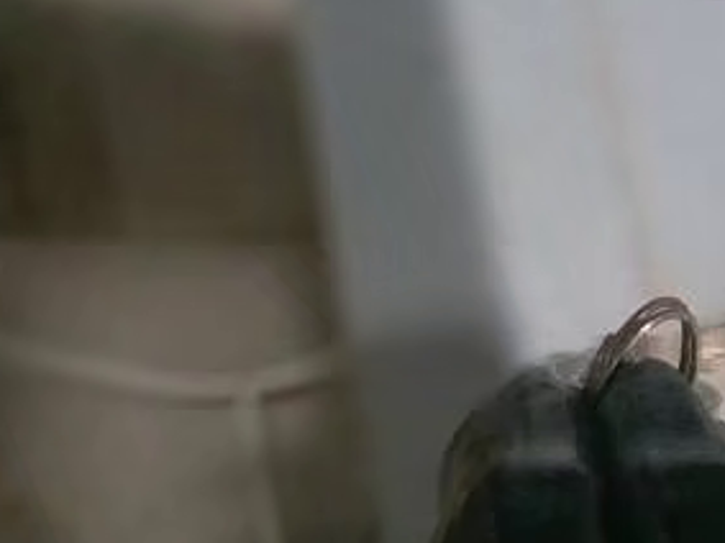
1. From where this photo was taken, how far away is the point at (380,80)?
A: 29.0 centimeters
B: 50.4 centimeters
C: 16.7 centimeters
C
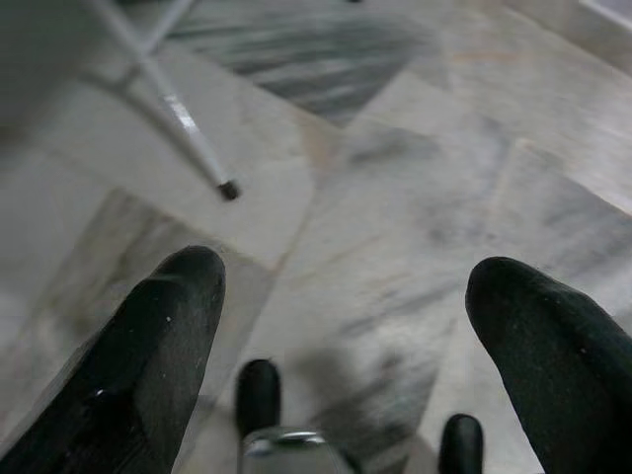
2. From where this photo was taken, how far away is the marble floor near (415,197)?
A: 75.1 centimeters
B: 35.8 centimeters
A
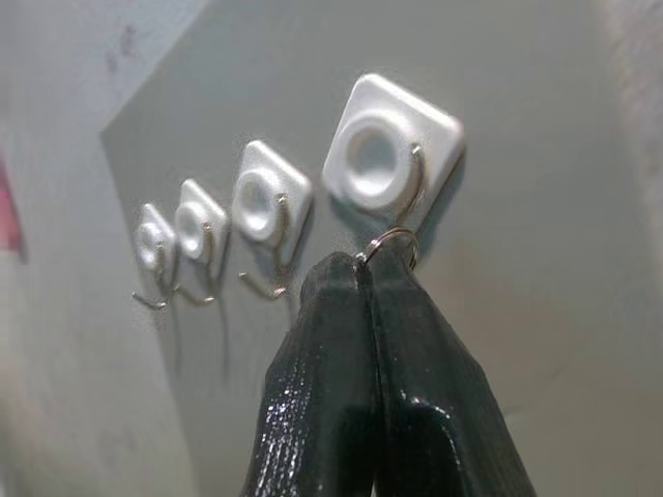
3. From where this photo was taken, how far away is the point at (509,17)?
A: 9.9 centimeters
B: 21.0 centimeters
A
